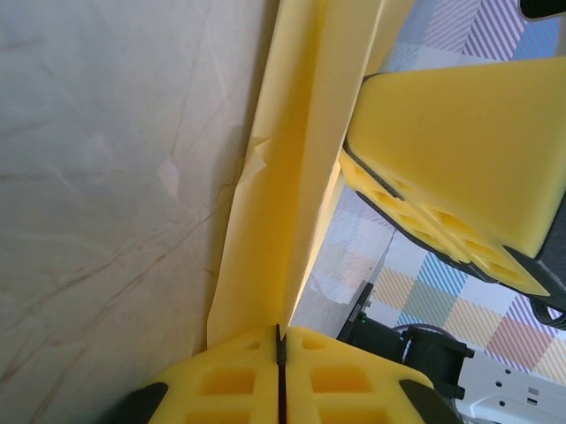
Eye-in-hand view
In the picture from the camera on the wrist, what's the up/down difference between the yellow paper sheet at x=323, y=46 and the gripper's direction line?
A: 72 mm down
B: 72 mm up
B
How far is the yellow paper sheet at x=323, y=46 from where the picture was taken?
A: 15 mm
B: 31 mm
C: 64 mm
C
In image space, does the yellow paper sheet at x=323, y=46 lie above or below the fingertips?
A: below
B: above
B
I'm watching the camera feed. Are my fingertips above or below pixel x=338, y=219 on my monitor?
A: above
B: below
B
